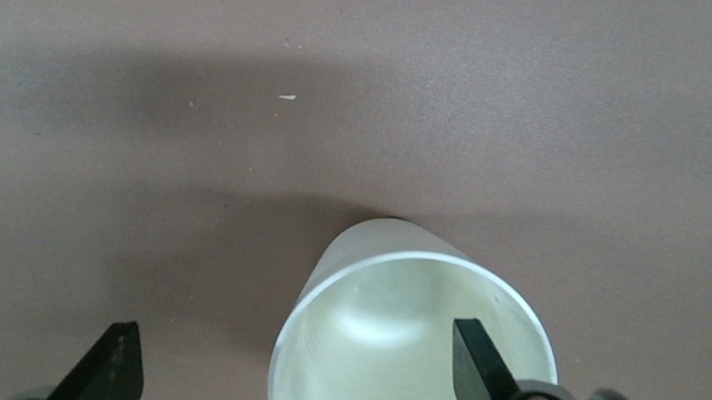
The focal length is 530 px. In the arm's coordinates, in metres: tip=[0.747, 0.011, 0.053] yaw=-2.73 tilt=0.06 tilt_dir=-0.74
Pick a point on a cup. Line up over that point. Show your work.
Cup: pixel (360, 378)
Spot straight below the gripper: (296, 328)
Error right in the image ≈ 0.020 m
Error up in the image ≈ -0.031 m
Image right, in the arm's axes = (cos(yaw), sin(yaw)) = (cos(-2.73), sin(-2.73)) = (-0.916, -0.400)
Image up, in the arm's axes = (-sin(yaw), cos(yaw)) = (0.400, -0.916)
Move = error right × image right + error up × image up = 0.020 × (-0.916, -0.400) + (-0.031) × (0.400, -0.916) = (-0.031, 0.020) m
Goal = tip + move = (0.747, 0.011) + (-0.031, 0.020) = (0.716, 0.031) m
Length of the move = √((-0.031)² + 0.020²) = 0.037 m
Lined up before the move (within 0.02 m)? 0.037 ≥ 0.02, so no
